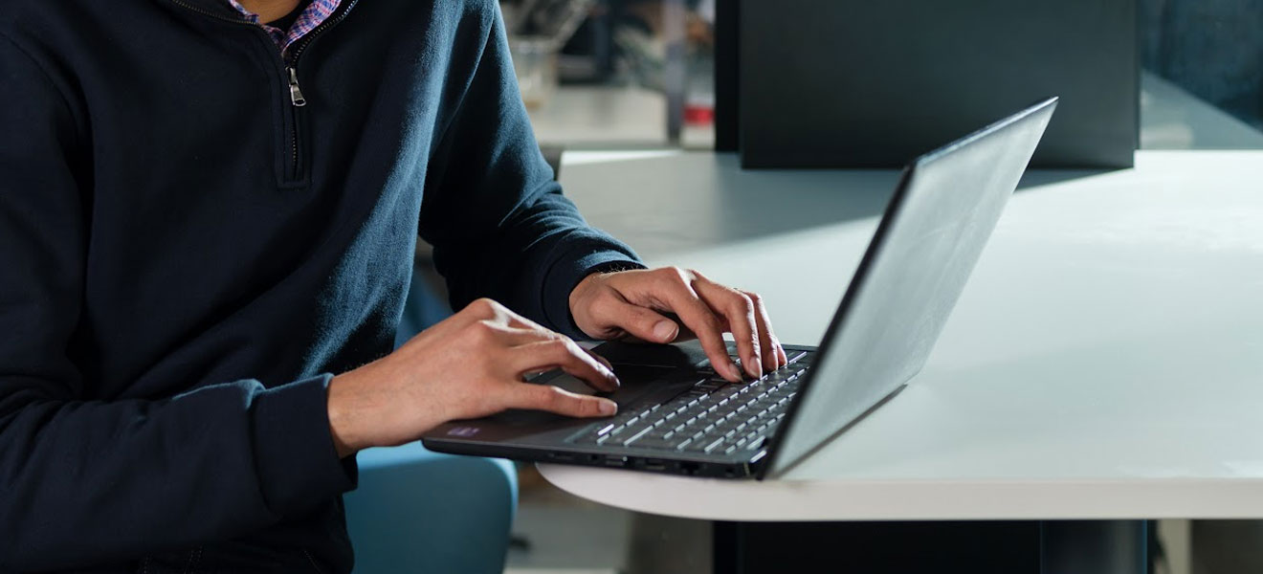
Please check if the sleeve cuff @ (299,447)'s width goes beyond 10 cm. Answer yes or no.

No

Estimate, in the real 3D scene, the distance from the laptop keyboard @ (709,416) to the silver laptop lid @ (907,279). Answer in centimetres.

15.7 cm

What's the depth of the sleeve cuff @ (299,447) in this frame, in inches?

52.9 in

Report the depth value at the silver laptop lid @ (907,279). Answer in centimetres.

126.2 cm

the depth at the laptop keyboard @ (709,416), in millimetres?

1336 mm

